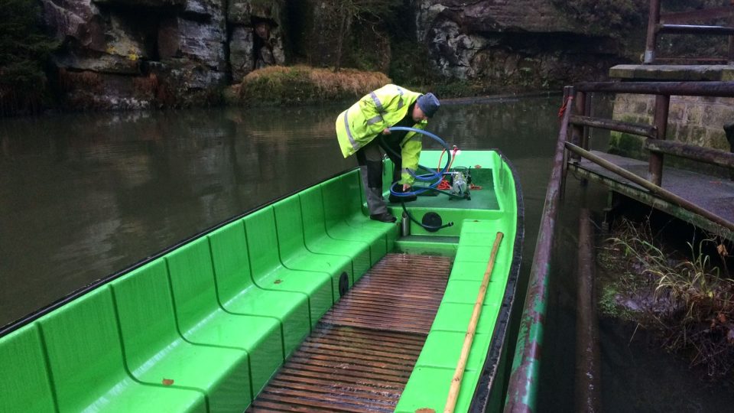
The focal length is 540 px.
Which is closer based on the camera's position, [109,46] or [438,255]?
[438,255]

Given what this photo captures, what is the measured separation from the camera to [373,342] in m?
3.28

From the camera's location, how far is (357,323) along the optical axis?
3.54 metres

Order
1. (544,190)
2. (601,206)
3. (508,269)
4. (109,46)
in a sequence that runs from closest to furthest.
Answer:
(508,269), (601,206), (544,190), (109,46)

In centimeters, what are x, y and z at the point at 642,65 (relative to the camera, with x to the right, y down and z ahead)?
(346, -177, 680)

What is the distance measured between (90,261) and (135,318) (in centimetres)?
346

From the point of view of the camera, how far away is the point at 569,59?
27266mm

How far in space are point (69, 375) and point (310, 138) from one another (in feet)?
38.9

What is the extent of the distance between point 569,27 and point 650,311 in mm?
24566

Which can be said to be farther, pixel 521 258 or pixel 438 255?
pixel 438 255

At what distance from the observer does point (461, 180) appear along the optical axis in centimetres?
559

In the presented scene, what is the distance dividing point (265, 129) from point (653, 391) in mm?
13573

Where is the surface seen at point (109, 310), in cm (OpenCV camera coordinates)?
(-114, 46, 240)

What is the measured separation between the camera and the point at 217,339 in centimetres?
284

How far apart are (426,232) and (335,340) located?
6.64ft

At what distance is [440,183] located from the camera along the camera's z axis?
231 inches

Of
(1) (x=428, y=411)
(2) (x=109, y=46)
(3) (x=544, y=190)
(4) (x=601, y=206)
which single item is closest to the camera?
(1) (x=428, y=411)

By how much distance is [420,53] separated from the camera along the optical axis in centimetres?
2675

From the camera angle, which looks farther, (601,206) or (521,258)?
(601,206)

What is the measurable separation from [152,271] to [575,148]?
11.9 feet

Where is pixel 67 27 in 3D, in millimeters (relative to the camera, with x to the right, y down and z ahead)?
(-10195, -6081, 18469)

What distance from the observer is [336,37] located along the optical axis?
77.7ft

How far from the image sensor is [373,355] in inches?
123
